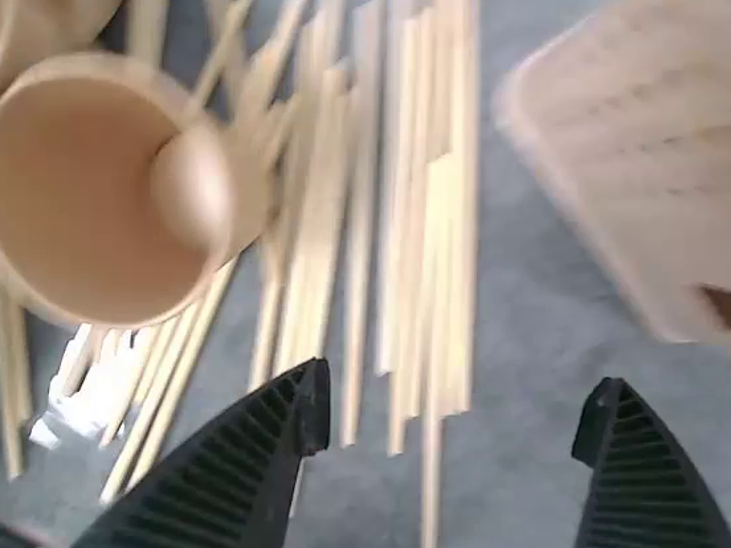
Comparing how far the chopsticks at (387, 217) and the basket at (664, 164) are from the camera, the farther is the chopsticks.
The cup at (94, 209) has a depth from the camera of 211 mm.
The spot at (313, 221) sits 256 mm from the camera.
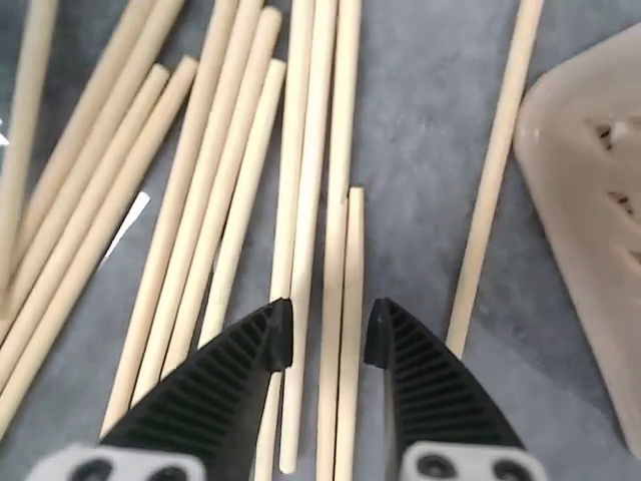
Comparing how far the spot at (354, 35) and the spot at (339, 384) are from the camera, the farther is the spot at (339, 384).
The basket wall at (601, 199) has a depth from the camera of 108 mm.
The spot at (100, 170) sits 119 mm from the camera.
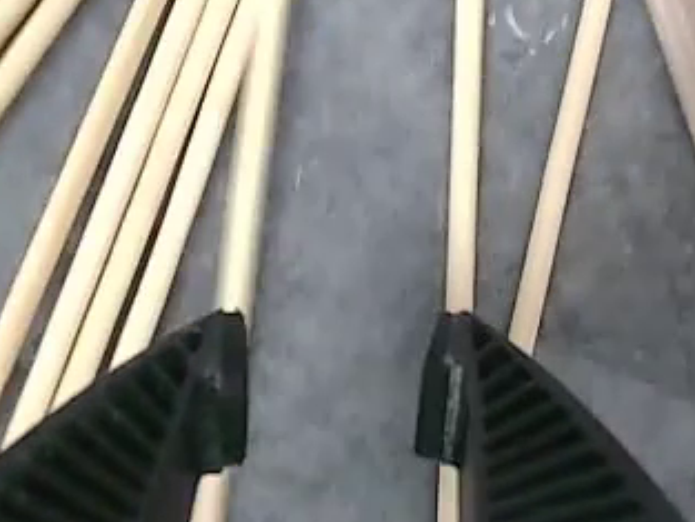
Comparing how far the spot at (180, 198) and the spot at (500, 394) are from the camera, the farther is the spot at (180, 198).
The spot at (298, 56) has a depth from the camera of 201 mm.
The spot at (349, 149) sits 205 mm from the camera.
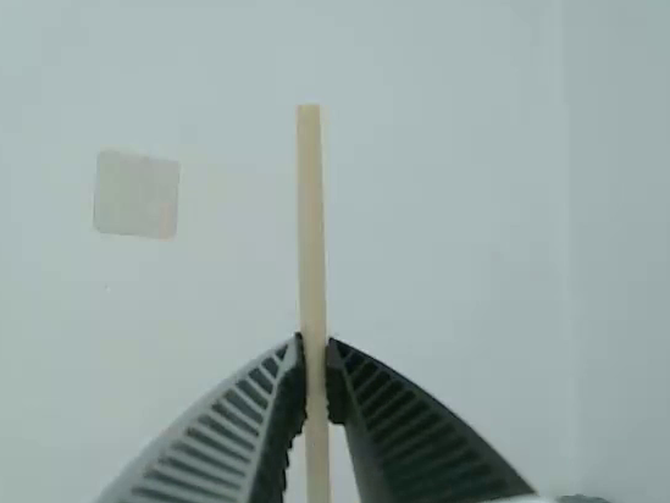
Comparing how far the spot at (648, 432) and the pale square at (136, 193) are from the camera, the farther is the spot at (648, 432).
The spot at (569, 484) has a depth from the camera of 680 mm.
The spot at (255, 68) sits 486 mm from the camera.
